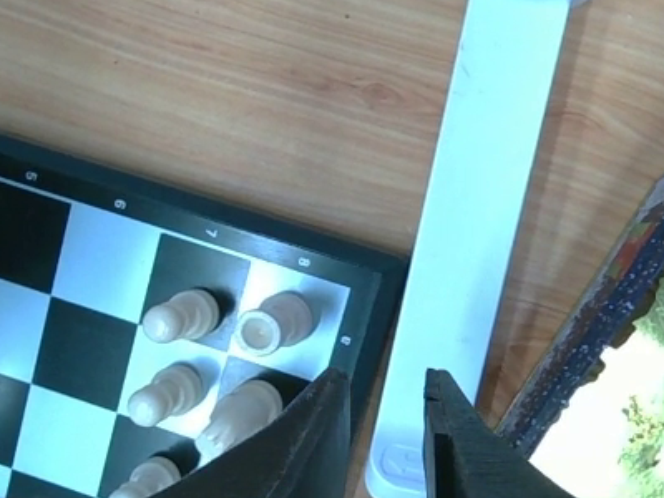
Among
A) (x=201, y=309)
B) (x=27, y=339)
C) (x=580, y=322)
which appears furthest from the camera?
(x=27, y=339)

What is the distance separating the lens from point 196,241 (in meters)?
0.236

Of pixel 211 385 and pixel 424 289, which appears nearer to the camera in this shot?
pixel 424 289

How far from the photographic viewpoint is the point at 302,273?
0.749ft

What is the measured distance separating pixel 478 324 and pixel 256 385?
0.236 feet

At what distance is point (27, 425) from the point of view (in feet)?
0.826

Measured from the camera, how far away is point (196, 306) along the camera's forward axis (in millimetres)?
226

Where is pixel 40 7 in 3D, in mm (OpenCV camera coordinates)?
(-98, -81, 260)

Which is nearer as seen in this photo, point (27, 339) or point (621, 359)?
point (621, 359)

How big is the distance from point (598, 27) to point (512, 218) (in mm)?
69

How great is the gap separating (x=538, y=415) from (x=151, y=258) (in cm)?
13.2

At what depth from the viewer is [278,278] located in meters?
0.230

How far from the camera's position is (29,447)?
252mm

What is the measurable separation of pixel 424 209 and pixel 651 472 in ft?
0.377

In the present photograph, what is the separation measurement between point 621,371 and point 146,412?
14.8cm

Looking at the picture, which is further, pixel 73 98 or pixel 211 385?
pixel 73 98

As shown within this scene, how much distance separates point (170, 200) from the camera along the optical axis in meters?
0.237

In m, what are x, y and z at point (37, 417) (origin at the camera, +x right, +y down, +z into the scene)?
(-0.099, 0.058, 0.251)

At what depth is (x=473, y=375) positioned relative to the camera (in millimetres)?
216

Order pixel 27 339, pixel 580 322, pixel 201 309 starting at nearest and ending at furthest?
pixel 580 322
pixel 201 309
pixel 27 339

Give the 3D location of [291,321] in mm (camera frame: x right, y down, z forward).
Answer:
(-11, 22, 215)

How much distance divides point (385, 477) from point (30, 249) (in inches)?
5.45

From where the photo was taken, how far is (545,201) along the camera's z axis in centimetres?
22.7
